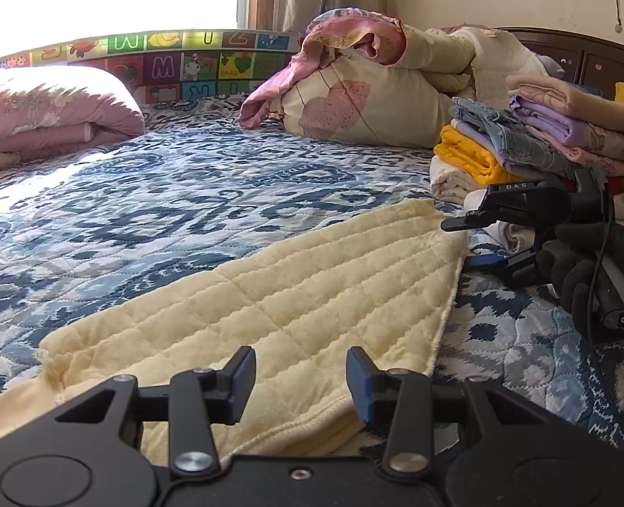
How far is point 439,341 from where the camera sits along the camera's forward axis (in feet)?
0.777

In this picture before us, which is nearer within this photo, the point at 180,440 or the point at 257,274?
the point at 180,440

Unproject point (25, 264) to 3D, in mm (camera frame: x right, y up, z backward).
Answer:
(-338, -8, -332)

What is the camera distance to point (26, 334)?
0.769 feet

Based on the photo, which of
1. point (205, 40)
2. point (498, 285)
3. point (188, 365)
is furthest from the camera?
point (205, 40)

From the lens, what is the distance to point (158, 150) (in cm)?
83.2

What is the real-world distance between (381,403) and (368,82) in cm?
96.2

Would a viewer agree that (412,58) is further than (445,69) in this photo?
No

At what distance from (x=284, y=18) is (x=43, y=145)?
1.279 m

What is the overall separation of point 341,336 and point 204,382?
15.2 centimetres

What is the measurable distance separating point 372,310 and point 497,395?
7.13 inches

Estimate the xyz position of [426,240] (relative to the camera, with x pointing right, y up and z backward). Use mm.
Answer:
(127, 15, -388)

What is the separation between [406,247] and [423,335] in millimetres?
140

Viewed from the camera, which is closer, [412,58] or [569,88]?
[569,88]

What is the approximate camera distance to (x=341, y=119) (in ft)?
3.206

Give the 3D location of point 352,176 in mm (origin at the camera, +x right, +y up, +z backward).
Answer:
(78, 147, -684)

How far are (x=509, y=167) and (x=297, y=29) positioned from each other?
58.14 inches

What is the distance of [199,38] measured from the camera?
1.377 metres

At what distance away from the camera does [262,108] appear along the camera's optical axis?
1177 millimetres

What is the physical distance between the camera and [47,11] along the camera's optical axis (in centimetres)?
101.1

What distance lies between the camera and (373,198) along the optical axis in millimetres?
557

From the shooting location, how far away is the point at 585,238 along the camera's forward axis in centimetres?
23.4

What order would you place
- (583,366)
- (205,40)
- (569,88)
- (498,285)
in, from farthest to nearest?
(205,40) > (569,88) > (498,285) > (583,366)
